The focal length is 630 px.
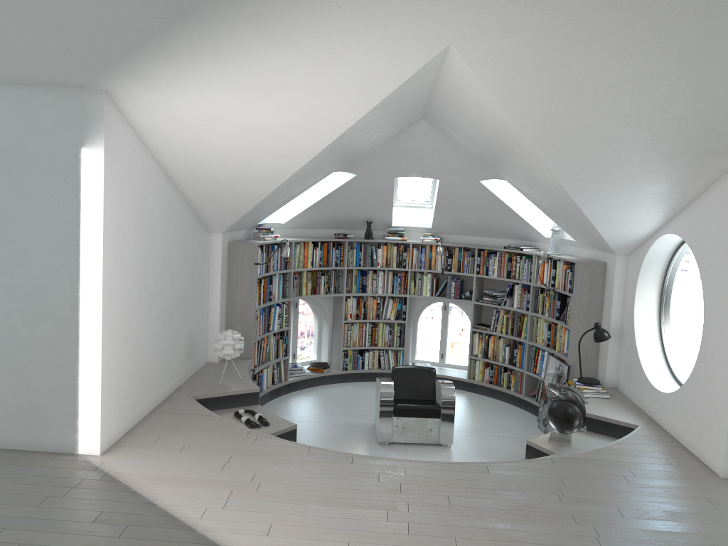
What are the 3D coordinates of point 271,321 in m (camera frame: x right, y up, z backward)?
(-1.16, -0.85, -7.94)

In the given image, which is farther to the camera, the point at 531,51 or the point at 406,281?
the point at 406,281

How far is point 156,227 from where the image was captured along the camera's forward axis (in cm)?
540

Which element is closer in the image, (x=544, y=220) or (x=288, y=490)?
(x=288, y=490)

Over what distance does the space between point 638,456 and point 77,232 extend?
462 cm

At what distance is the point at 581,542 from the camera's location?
3.72m

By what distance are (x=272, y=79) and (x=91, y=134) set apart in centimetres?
136

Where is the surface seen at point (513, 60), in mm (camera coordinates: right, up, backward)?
(888, 1147, -3740)

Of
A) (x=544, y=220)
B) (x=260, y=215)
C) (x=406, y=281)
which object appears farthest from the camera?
(x=406, y=281)

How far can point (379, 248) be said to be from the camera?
905 centimetres

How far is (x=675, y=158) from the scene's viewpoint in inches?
186

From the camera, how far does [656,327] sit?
656cm

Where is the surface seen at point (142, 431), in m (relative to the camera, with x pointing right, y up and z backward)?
(-1.77, -1.42, -5.05)

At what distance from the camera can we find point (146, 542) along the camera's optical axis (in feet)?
11.4

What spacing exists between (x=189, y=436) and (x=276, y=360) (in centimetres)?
310

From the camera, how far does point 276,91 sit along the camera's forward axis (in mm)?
4221

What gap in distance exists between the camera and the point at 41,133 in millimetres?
4381

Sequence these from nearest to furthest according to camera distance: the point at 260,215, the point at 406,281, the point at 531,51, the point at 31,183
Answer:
1. the point at 531,51
2. the point at 31,183
3. the point at 260,215
4. the point at 406,281

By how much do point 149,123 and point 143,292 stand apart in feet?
4.60

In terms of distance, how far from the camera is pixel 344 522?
382 centimetres

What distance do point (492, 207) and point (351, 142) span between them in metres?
3.19

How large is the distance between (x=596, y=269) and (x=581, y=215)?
1368 millimetres

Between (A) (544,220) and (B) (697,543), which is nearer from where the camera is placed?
(B) (697,543)
